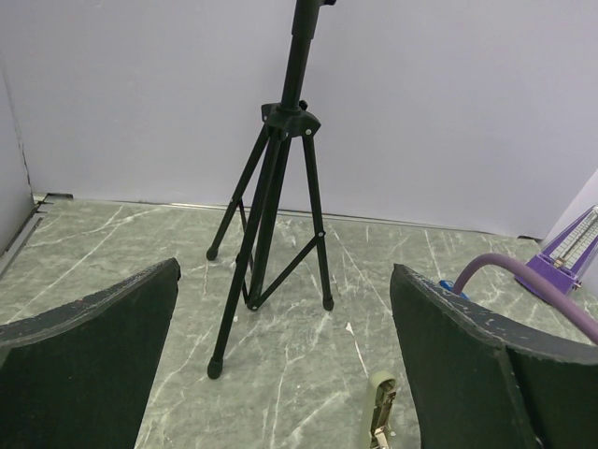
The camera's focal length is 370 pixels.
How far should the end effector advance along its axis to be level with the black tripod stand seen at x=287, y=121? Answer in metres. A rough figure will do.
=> 0.24 metres from the fingertips.
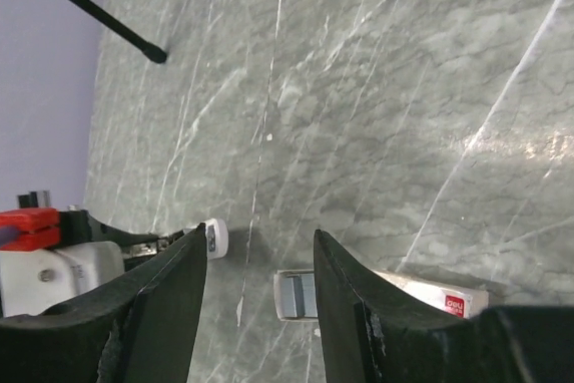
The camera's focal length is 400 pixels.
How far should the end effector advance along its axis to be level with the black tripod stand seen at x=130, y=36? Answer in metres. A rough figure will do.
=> 0.32 metres from the fingertips.
